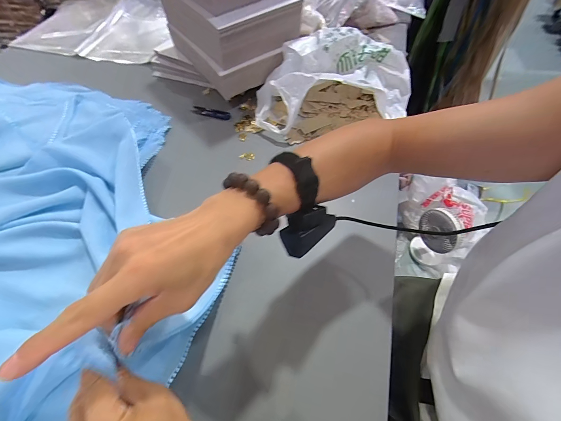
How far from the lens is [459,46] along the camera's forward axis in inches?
40.84

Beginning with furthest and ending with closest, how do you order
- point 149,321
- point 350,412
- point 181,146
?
1. point 181,146
2. point 350,412
3. point 149,321

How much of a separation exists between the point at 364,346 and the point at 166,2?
0.76 metres

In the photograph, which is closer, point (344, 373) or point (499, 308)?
point (499, 308)

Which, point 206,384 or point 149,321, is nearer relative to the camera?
point 149,321

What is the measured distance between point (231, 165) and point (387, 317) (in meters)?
0.44

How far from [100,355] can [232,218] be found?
0.482ft

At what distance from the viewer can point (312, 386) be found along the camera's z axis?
36.7 cm

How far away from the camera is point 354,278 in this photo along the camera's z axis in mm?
432

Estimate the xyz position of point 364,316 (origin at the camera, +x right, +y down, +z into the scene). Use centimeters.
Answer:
(12.3, 15.5, 41.0)

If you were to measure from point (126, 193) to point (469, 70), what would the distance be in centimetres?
125.9

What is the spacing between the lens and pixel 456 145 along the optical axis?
27.1 centimetres

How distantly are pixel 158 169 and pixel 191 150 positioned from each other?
9.0cm

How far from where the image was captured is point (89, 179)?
0.49 m

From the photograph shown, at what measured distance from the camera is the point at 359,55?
1.832 feet

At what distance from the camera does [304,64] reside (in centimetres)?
58.9

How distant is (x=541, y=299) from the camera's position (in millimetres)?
246

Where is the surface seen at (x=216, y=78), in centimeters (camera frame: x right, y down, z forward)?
(-13.2, -27.2, 57.9)

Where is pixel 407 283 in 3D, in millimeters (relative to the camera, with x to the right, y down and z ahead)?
(254, 146, 564)

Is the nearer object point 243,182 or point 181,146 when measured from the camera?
point 243,182

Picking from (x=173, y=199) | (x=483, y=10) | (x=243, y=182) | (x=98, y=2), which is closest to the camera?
(x=243, y=182)

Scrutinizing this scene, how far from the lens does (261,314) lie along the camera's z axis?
0.41m

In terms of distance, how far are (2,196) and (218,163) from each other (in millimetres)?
371
